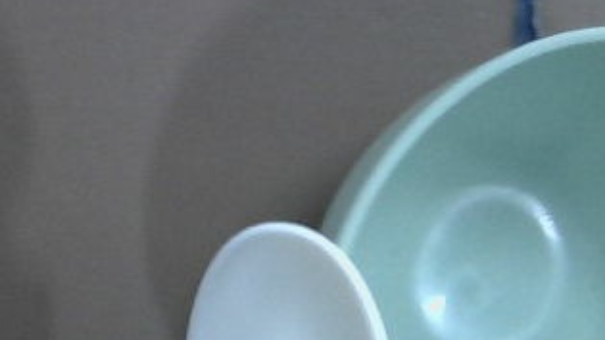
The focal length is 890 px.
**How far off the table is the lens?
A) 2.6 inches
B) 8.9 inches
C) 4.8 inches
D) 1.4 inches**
B)

